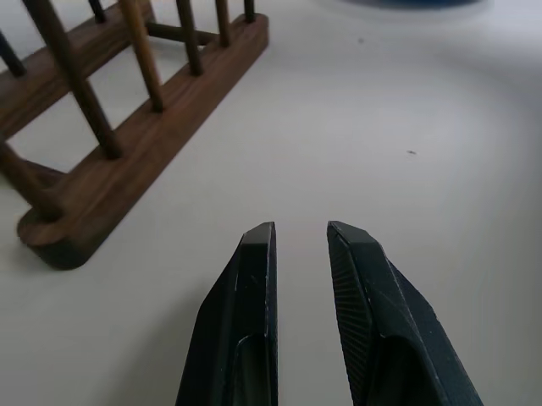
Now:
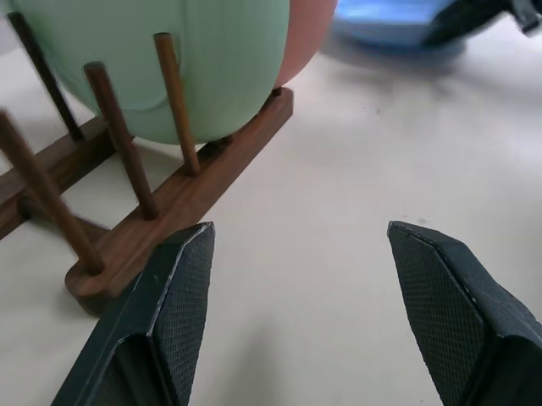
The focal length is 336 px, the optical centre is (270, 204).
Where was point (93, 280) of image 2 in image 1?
[51, 228]
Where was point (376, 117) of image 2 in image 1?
[358, 48]
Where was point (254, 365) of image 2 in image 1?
hidden
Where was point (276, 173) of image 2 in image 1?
[252, 109]
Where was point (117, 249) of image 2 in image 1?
[76, 194]
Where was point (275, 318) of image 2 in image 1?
hidden
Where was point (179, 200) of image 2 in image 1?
[145, 137]
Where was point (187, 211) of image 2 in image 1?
[155, 150]
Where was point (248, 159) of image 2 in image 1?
[221, 94]
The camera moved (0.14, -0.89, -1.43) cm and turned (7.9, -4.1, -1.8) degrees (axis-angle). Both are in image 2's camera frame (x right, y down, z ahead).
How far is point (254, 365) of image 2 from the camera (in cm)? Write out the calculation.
Same point in image 1: hidden, so can't triangulate
Depth by eye ≈ 13.9 cm
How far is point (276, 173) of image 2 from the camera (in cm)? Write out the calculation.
Same point in image 1: (252, 109)
Lens distortion: small
With the camera's turn undone = (252, 109) rotated by (-7.9, 4.1, 1.8) degrees = (278, 157)
Disparity in y = 157 - 173 = -16 px
Pixels from centre = 157 - 204 = -47 px
Depth = (focal length * move down - pixels from centre * move ahead) / disparity = (336 * (-0.89) - (-47) * (-1.43)) / (-16) = (-299.04 - 67.21) / (-16) = -366.25 / (-16) = 22.9 cm
